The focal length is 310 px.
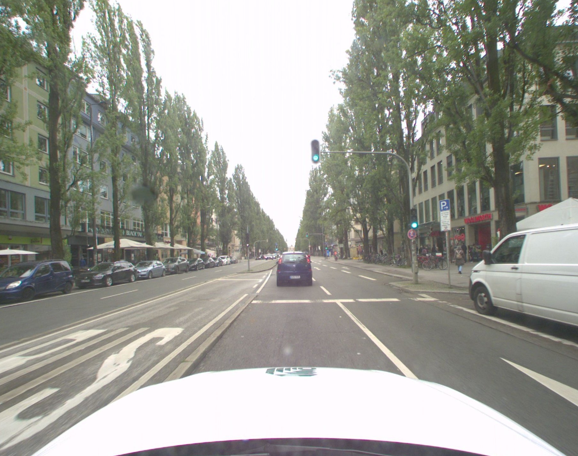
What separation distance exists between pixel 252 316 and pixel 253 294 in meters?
4.00

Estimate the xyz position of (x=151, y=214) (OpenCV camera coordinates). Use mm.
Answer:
(-15566, -1431, 35198)

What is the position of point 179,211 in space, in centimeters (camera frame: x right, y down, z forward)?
(-1722, -241, 4871)

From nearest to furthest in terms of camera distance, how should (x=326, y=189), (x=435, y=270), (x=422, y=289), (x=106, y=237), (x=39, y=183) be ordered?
1. (x=422, y=289)
2. (x=435, y=270)
3. (x=39, y=183)
4. (x=106, y=237)
5. (x=326, y=189)

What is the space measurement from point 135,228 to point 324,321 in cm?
4324

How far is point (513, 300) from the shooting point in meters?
6.19

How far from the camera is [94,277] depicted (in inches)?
685

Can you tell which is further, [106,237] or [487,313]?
[106,237]

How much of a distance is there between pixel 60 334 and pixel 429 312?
805cm

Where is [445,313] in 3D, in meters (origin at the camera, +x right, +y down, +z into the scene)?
(3.80, 2.05, 7.39)

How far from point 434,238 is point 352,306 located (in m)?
32.0

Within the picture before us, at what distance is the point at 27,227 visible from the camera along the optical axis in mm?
23769

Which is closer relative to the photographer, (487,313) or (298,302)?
(487,313)

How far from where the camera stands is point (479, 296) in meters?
7.39

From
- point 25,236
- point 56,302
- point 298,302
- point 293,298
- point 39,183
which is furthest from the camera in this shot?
point 39,183

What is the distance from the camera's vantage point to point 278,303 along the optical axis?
9251 millimetres

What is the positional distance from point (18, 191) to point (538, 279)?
32889 mm

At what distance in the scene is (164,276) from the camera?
84.7 feet

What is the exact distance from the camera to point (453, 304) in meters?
8.57

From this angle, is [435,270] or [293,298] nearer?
[293,298]

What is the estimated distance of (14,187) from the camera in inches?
973

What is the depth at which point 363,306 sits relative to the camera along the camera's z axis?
858 centimetres

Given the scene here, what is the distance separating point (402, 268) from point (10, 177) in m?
31.7
